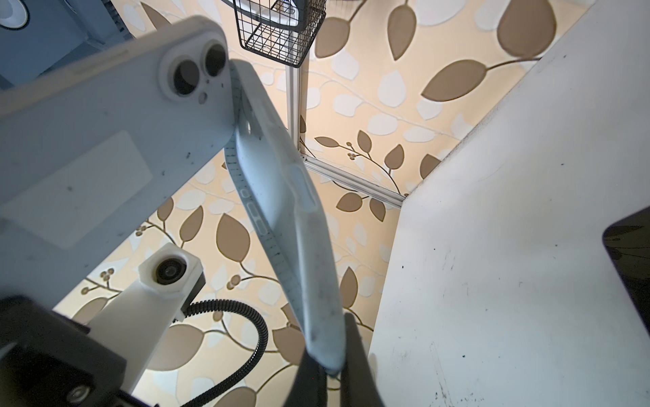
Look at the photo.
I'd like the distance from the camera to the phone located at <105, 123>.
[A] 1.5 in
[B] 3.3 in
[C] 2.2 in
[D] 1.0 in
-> B
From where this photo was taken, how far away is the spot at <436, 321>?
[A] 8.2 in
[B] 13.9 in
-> B
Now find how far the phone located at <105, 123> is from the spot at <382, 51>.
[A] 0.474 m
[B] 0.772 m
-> A
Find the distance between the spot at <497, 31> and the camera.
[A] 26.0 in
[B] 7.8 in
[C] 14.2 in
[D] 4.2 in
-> C
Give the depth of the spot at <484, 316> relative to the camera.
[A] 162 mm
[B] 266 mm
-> B
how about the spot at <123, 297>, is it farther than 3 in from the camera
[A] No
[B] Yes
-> B
